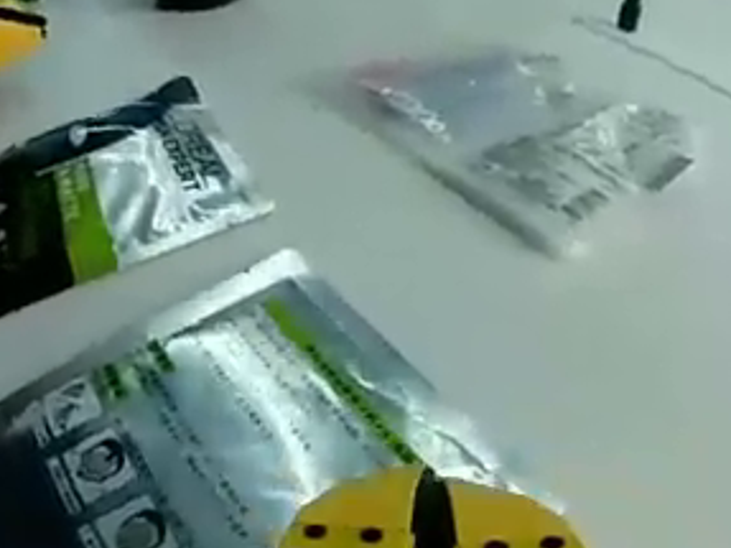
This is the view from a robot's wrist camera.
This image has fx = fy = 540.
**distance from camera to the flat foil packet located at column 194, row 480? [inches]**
4.8

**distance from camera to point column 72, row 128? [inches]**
9.1

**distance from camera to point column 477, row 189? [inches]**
8.2

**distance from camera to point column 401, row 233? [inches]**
7.6

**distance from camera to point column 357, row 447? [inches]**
5.2

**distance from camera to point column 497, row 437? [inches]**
5.3

